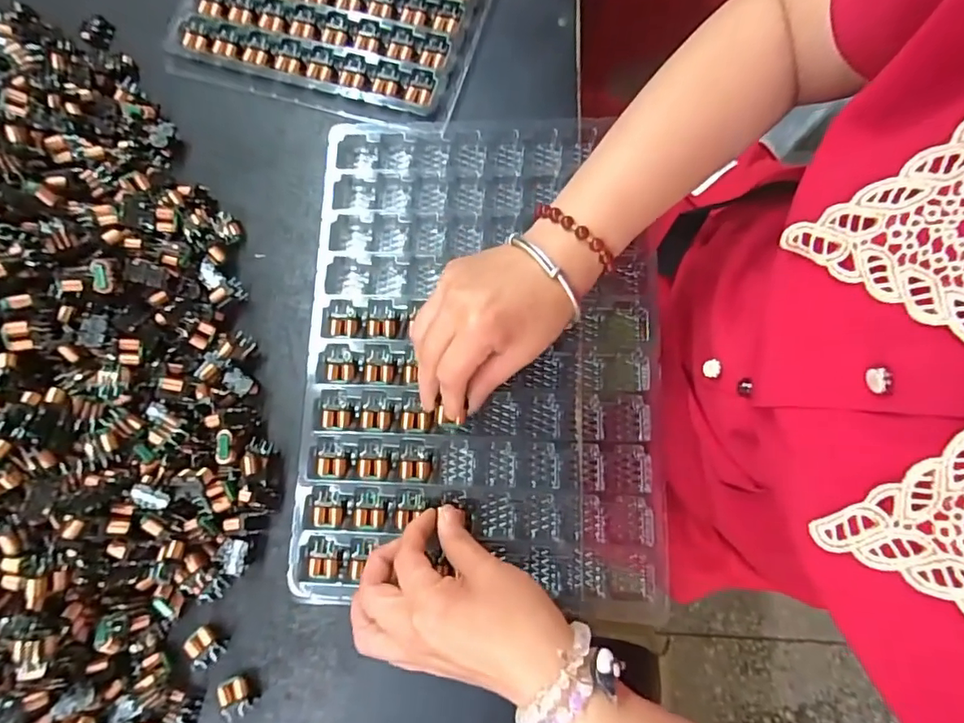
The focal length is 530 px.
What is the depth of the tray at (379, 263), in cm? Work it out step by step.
Endpoints: (570, 120), (573, 615)
Actual span ≈ 34.3 cm
Apparent span = √((573 - 570)² + (615 - 120)²) = 495 px
Depth = focal length × actual span / apparent span = 530 × 34.3 / 495 = 36.7 cm
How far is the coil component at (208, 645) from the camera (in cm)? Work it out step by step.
Endpoints: (219, 632), (190, 666)
Actual span ≈ 2.9 cm
Apparent span = √((219 - 190)² + (666 - 632)²) = 45 px
Depth = focal length × actual span / apparent span = 530 × 2.9 / 45 = 34.2 cm
